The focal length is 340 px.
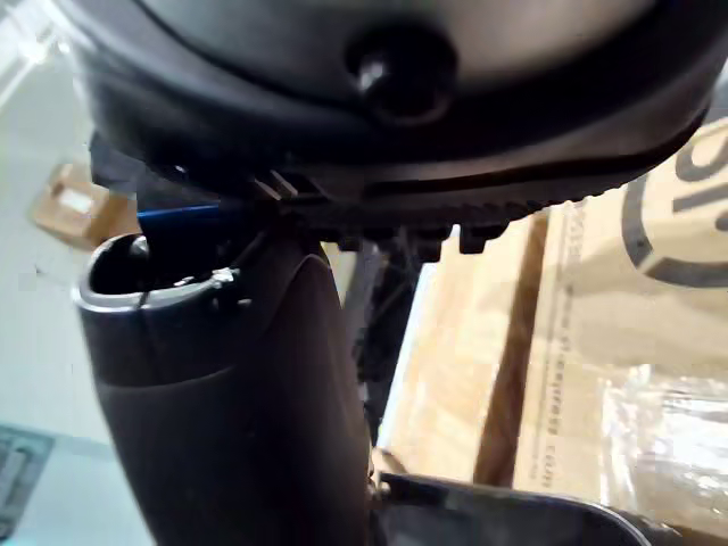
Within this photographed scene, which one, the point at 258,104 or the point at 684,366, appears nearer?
the point at 258,104

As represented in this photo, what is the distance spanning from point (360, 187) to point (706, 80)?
5.7 cm

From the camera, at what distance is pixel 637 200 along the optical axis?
0.170 m

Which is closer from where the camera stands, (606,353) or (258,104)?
(258,104)

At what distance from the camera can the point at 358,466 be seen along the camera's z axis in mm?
80

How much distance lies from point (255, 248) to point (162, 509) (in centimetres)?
4.6

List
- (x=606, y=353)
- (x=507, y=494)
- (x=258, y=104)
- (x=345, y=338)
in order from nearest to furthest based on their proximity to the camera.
(x=258, y=104)
(x=345, y=338)
(x=507, y=494)
(x=606, y=353)

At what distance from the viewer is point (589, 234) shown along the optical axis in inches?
7.44

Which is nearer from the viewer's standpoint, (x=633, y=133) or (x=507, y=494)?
(x=633, y=133)

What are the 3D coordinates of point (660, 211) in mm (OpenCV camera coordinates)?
(134, -31, 158)

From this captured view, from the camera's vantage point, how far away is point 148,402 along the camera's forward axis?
1.97 inches

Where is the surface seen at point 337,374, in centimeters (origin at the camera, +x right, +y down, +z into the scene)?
(-0.7, 2.0, 7.1)

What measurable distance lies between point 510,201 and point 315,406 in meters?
0.056

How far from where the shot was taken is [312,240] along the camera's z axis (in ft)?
0.223

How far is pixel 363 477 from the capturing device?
0.271 ft

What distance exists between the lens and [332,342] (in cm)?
6.9

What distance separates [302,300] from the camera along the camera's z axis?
6.1 centimetres

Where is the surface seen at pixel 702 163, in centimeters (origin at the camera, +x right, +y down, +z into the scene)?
(14.5, -5.0, 14.8)

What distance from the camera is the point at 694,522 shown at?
0.111 m

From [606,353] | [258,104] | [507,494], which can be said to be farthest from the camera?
[606,353]

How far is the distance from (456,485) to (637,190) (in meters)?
0.164

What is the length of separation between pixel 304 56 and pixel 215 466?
0.062 metres

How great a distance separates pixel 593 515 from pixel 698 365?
0.251 feet
